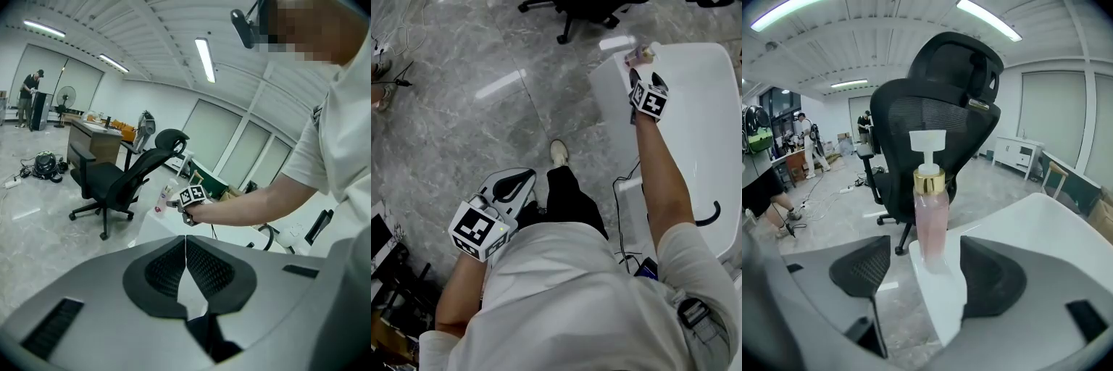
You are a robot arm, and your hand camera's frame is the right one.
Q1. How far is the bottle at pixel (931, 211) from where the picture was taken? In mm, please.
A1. 124mm

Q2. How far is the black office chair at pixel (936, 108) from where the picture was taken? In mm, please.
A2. 243mm

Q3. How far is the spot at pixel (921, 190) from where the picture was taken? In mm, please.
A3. 126mm

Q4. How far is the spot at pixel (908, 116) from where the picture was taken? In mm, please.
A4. 234mm

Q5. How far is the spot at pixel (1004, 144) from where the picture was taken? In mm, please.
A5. 2207mm

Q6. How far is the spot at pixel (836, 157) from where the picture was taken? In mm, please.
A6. 3415mm

